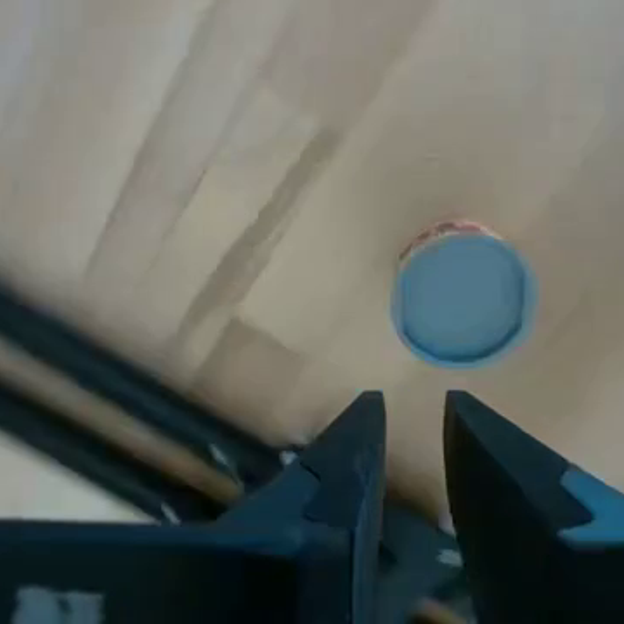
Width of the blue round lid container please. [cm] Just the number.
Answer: 6.5
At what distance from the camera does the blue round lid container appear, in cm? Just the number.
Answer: 25.8
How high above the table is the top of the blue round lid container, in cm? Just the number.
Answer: 3.3
